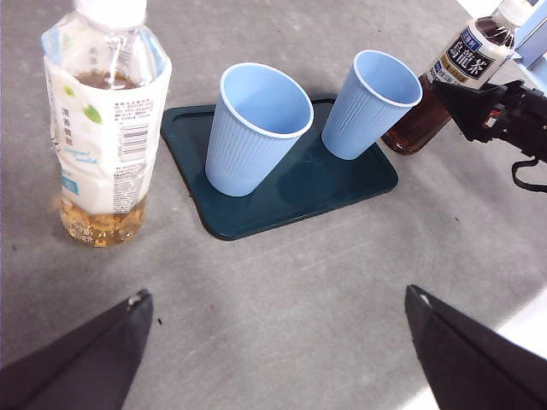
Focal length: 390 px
> Drawing a vertical line through the dark tea bottle @ column 475, row 53, how many of the green leaf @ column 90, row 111 and the dark tea bottle @ column 475, row 53 lie strictly to its left in the picture: none or one?
A. none
B. one
B.
> Rotate the picture 270 degrees clockwise. Does the green leaf end up below or above the dark tea bottle @ column 475, row 53?
A. below
B. above
A.
